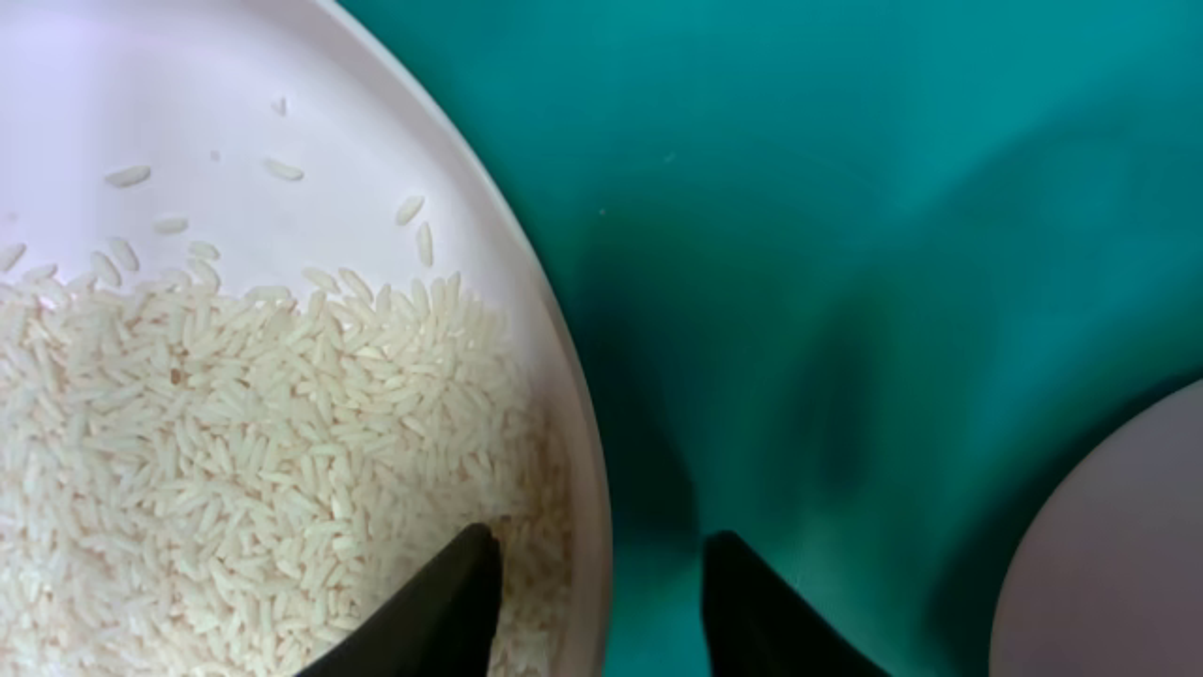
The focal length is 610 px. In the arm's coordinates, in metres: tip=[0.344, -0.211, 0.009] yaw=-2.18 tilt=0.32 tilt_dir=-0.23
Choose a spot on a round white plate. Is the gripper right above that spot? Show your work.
Round white plate: pixel (147, 81)
Spot straight below the gripper: (596, 556)
Offset right in the image ≈ -0.071 m
Offset up in the image ≈ 0.072 m
Image right, in the arm's axes = (cos(yaw), sin(yaw)) = (cos(-2.18), sin(-2.18)) = (-0.572, -0.820)
Image up, in the arm's axes = (-sin(yaw), cos(yaw)) = (0.820, -0.572)
Move = offset right × image right + offset up × image up = -0.071 × (-0.572, -0.820) + 0.072 × (0.820, -0.572) = (0.100, 0.017) m
Goal = tip + move = (0.344, -0.211) + (0.100, 0.017) = (0.444, -0.194) m
Distance to move = √(0.100² + 0.017²) = 0.101 m
Lined up (within 0.02 m)? 0.101 ≥ 0.02, so no
